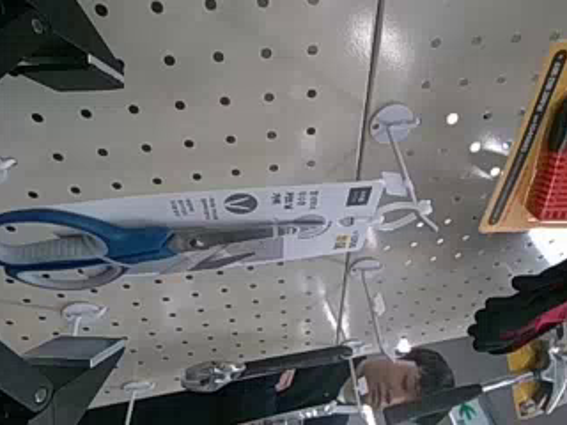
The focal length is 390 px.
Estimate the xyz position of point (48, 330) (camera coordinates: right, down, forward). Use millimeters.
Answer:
(-233, 118, 391)

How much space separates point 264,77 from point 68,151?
141 mm

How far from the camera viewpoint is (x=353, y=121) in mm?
279

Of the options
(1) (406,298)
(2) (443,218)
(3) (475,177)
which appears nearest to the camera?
(3) (475,177)

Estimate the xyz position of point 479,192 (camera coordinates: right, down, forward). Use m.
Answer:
(0.182, -0.019, 0.348)

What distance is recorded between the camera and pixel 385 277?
42.1cm

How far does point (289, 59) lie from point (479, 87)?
142 millimetres

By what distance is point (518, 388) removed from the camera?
0.51 meters

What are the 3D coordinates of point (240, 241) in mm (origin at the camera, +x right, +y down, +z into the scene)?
(-25, 17, 224)

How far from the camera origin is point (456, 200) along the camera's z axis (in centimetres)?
35.3

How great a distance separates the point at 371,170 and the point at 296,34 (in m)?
0.13

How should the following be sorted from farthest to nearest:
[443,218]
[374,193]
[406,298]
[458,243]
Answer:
[406,298]
[458,243]
[443,218]
[374,193]

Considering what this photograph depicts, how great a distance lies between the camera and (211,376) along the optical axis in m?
0.32

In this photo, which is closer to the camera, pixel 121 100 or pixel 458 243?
pixel 121 100

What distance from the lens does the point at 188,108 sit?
0.26 m

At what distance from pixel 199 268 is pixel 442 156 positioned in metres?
0.21

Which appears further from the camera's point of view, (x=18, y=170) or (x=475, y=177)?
(x=475, y=177)

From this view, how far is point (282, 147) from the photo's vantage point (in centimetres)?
28.5

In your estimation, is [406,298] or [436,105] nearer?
[436,105]

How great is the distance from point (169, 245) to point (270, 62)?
12.8cm

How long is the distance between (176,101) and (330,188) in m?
0.12

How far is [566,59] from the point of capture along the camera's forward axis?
18.9 centimetres

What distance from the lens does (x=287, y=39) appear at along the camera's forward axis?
0.23 metres
